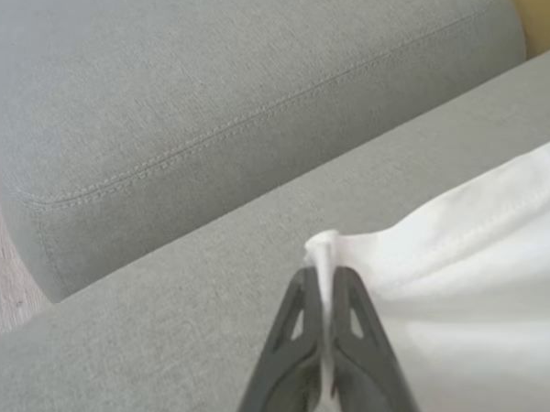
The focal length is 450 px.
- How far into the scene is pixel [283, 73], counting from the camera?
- 40.3 centimetres
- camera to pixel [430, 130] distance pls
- 28.5 centimetres
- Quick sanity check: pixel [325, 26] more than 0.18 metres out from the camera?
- yes
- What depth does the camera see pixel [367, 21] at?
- 42.6 centimetres
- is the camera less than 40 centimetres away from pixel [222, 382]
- yes
